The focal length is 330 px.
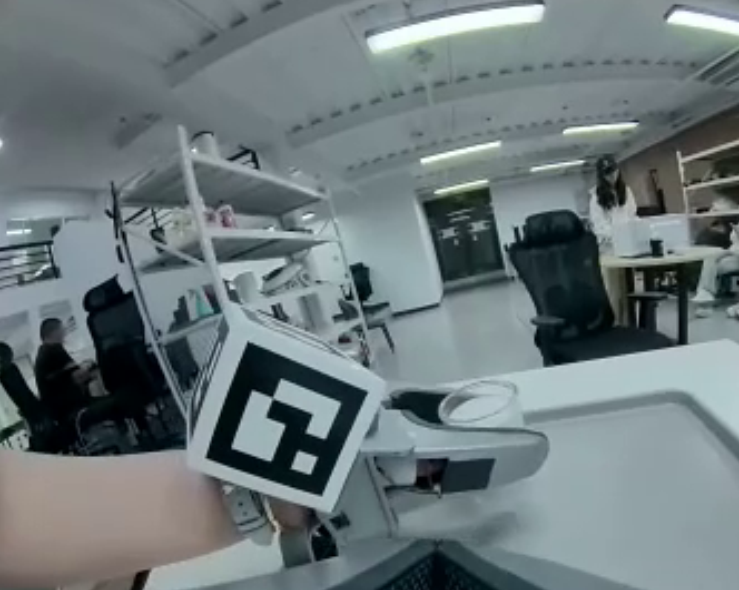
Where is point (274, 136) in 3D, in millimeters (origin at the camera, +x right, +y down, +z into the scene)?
(-1038, -1713, 3712)

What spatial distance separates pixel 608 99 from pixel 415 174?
3091mm

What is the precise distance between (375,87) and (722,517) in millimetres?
3926

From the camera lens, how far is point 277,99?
10.248ft

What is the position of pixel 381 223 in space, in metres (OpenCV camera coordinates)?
(0.189, -1.193, 5.812)

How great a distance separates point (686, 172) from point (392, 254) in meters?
4.768

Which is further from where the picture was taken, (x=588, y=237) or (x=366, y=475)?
(x=588, y=237)

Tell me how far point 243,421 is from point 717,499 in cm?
29.6

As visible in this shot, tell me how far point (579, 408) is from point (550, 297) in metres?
1.384

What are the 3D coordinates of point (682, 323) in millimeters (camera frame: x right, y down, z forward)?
(2150, 68, 1739)

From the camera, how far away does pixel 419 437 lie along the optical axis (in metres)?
0.159

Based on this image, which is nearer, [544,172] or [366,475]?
[366,475]

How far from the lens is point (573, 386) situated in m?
0.389

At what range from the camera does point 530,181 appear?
518.0 cm

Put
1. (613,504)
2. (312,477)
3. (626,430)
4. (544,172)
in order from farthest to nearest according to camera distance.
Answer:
(544,172)
(626,430)
(613,504)
(312,477)

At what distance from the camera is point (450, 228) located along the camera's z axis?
557.3cm

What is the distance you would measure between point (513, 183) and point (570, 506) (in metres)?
5.889

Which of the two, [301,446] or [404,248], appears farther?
[404,248]

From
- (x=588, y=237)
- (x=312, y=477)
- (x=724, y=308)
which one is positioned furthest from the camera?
(x=724, y=308)

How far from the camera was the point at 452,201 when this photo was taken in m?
5.567

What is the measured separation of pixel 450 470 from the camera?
0.513 feet

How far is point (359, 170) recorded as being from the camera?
558.2 cm

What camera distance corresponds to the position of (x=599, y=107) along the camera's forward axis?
409.0 cm
